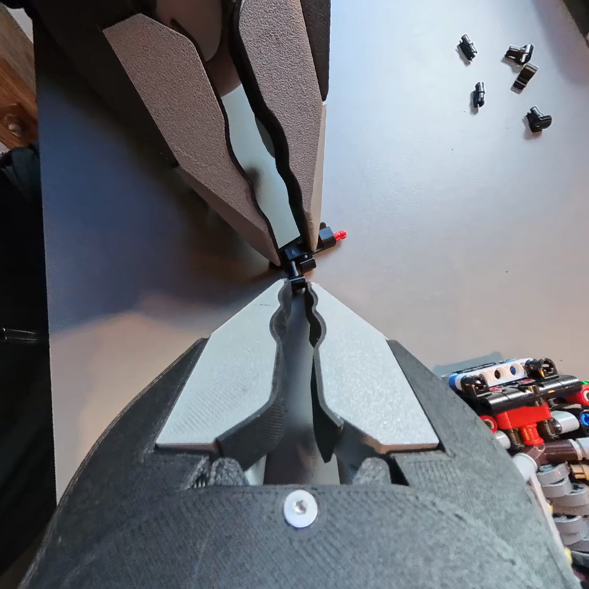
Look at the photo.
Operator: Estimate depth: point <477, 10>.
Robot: 0.220 m
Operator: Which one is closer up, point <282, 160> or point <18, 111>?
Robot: point <282, 160>
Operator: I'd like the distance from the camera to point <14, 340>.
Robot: 0.158 m
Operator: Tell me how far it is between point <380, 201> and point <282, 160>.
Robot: 0.070 m
